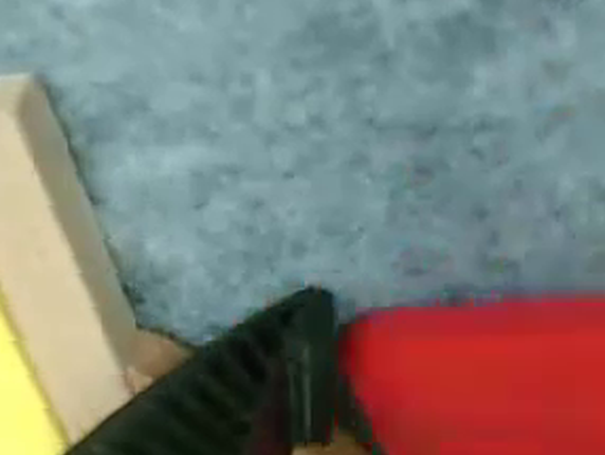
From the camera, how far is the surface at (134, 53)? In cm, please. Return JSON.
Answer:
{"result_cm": 10.3}
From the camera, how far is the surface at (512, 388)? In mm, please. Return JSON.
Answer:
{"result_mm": 109}
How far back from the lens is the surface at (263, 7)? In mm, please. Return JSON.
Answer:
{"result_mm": 99}
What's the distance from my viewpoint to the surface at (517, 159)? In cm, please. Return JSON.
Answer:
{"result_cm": 10.7}
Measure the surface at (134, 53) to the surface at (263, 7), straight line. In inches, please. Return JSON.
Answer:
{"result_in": 0.6}
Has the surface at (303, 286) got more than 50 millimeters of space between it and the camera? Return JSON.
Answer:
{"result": true}
